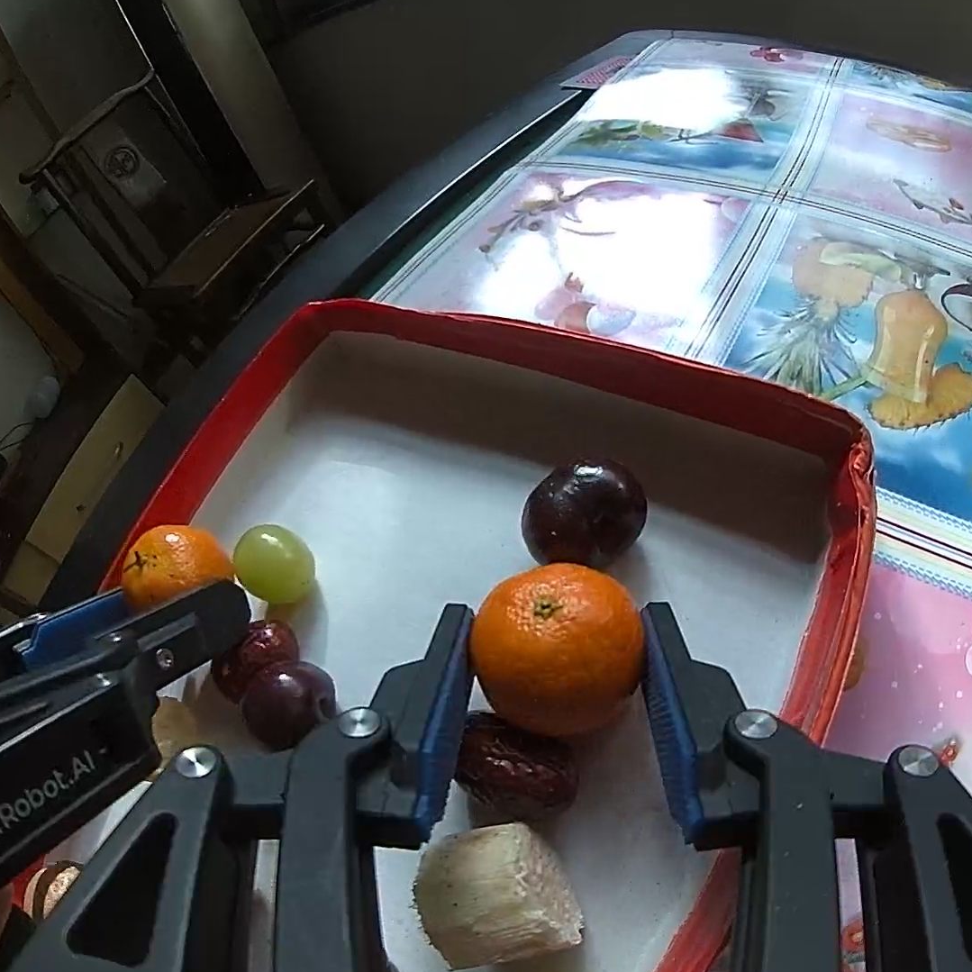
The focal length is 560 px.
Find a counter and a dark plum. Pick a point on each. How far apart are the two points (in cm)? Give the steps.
Counter: at (963, 429), depth ≈ 14.0 cm
Dark plum: at (585, 511), depth ≈ 12.9 cm
Difference in the image plane ≈ 12.4 cm
Depth difference = 14.0 - 12.9 = 1.1 cm
Distance = √(difference in the image plane² + depth difference²) = √(12.4² + 1.1²) = 12.4 cm
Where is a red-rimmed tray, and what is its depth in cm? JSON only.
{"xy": [847, 537], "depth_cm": 11.0}
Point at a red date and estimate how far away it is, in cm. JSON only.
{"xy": [518, 766], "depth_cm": 10.4}
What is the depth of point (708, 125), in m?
0.27
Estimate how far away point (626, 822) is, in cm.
10.8
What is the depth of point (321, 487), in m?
0.18
